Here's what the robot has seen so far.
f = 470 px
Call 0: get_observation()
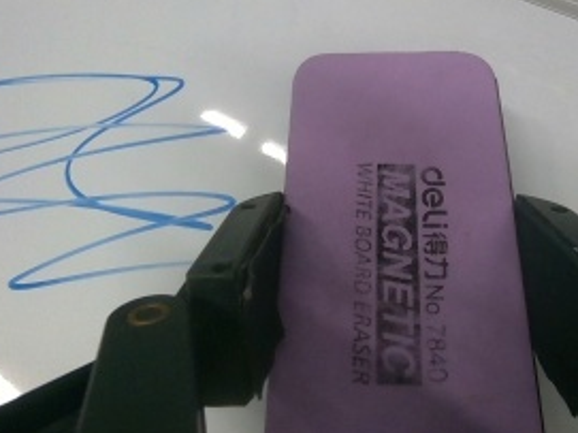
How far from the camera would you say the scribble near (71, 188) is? 14.7 cm
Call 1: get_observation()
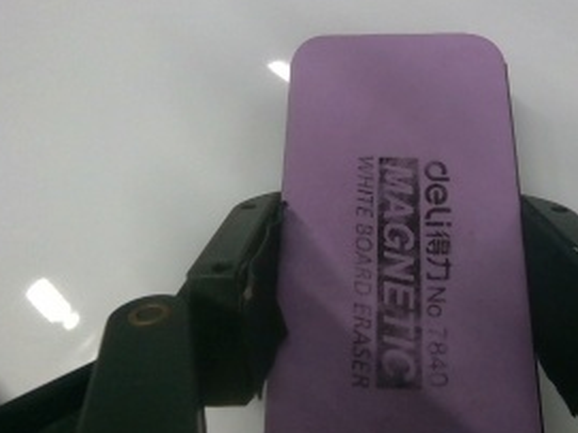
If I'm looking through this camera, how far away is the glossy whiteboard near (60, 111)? 15.1 cm
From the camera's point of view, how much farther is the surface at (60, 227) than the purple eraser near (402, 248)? 5.8 cm
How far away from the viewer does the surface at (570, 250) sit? 6.8 cm
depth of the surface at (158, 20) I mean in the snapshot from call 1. 15.7 cm
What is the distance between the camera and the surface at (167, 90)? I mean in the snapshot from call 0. 15.6 cm
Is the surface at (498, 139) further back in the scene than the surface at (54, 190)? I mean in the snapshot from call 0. no
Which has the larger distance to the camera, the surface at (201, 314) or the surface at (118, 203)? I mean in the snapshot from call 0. the surface at (118, 203)
